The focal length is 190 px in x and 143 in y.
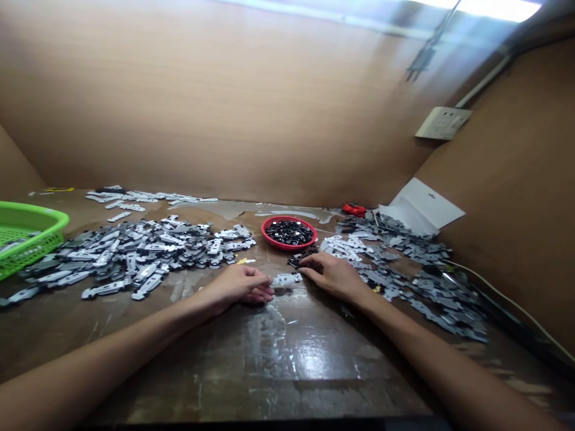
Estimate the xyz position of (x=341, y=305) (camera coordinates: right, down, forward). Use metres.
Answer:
(0.097, 0.219, 0.361)

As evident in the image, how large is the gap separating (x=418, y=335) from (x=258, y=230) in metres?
0.389

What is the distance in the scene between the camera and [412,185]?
678 millimetres

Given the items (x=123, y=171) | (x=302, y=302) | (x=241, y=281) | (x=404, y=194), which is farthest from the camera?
(x=404, y=194)

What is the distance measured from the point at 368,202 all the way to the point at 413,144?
10.54 inches

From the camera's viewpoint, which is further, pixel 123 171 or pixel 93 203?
pixel 123 171

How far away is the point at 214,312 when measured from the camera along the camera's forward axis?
25.4 cm

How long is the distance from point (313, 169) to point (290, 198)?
0.147 metres

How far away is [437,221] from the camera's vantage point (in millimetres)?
580

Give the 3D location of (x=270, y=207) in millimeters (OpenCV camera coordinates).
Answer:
(-63, -38, 668)

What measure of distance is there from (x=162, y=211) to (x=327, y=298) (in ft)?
1.722

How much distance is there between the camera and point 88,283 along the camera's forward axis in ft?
0.970

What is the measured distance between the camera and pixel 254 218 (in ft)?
1.902

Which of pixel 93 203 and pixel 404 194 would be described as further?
pixel 404 194

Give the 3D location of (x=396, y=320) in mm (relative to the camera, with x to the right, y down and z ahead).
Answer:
(156, 202, 298)

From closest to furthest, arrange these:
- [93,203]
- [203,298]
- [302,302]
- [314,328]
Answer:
[203,298]
[314,328]
[302,302]
[93,203]

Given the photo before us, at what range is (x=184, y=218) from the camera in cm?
51.4

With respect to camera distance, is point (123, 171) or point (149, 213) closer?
point (149, 213)

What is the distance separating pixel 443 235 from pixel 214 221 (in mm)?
636

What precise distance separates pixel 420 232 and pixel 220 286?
61.1 centimetres

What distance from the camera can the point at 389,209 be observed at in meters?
0.717

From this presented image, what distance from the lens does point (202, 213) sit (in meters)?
0.551

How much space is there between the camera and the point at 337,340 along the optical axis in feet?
0.998
